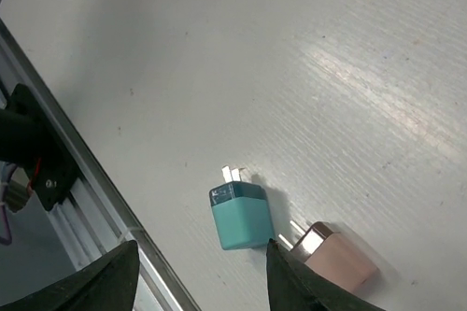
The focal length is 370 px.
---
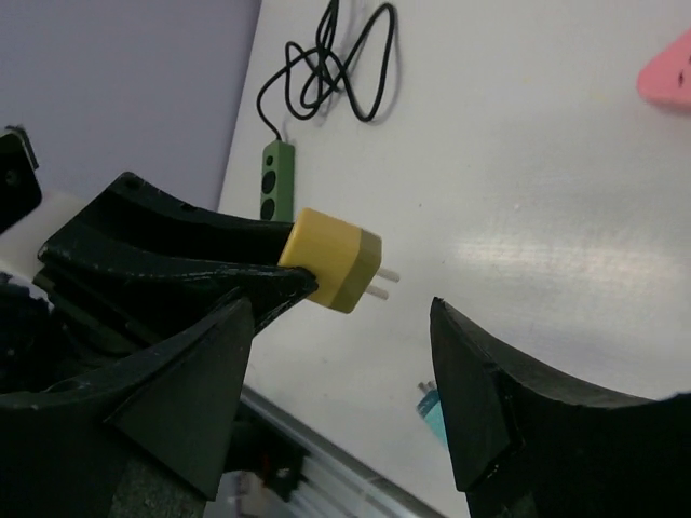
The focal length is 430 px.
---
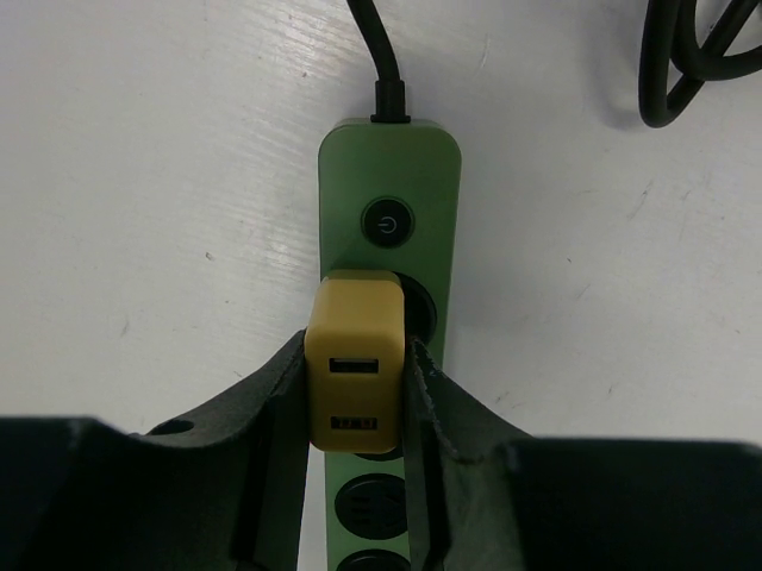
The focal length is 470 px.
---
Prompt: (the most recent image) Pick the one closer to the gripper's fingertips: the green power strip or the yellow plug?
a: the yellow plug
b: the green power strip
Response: a: the yellow plug

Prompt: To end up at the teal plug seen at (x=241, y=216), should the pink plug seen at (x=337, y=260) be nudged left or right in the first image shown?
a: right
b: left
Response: b: left

